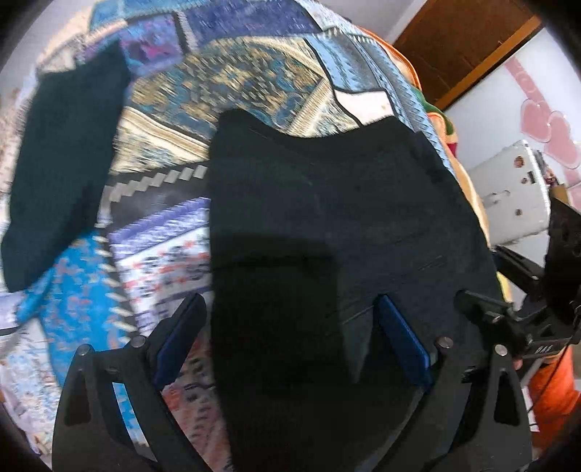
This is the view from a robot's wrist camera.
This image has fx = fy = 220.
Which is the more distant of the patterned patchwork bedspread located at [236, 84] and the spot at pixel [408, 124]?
The spot at pixel [408, 124].
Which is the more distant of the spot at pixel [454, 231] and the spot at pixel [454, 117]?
The spot at pixel [454, 117].
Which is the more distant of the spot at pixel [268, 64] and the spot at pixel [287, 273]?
The spot at pixel [268, 64].
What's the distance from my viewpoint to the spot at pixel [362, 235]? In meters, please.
0.135 m.
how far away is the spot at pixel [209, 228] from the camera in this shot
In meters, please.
0.119 m.
